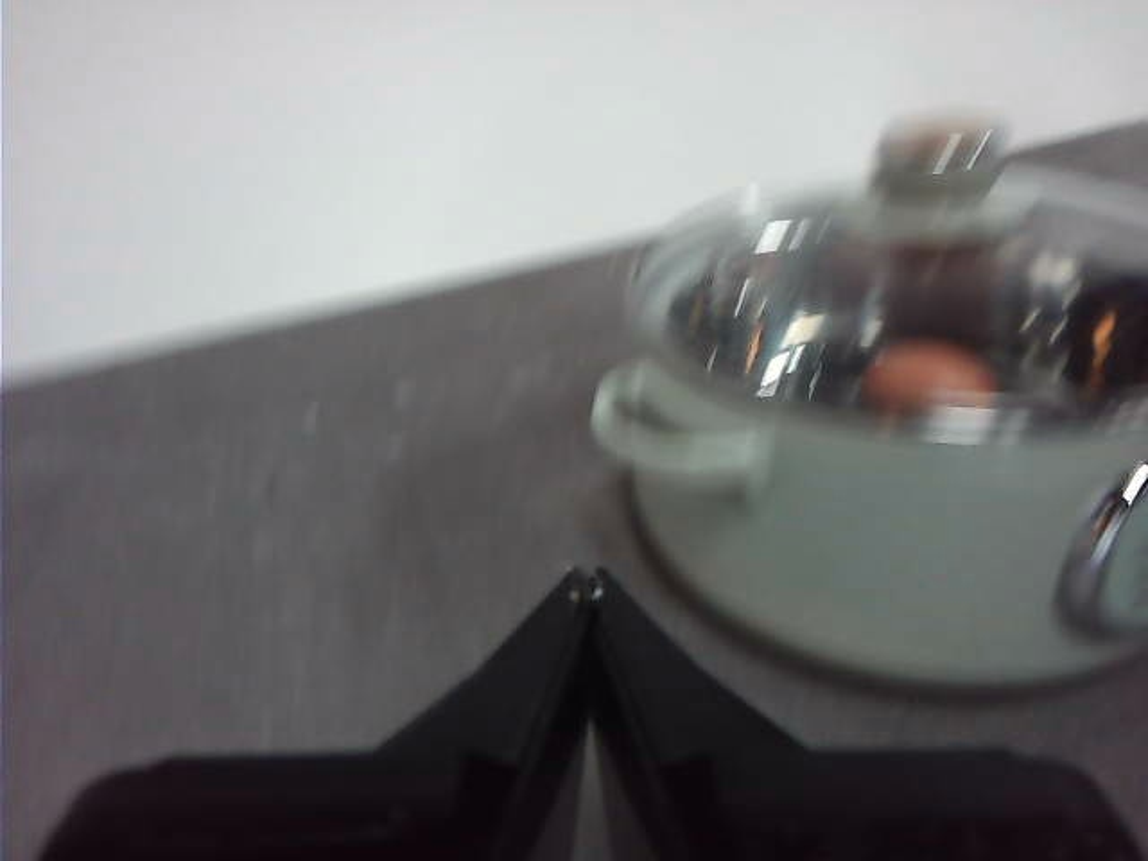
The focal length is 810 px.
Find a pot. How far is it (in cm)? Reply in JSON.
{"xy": [897, 521], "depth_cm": 25.7}
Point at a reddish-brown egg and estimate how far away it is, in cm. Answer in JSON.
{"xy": [928, 375], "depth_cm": 38.5}
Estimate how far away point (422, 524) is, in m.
0.46
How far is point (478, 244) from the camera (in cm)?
76.1
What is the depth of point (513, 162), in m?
0.73
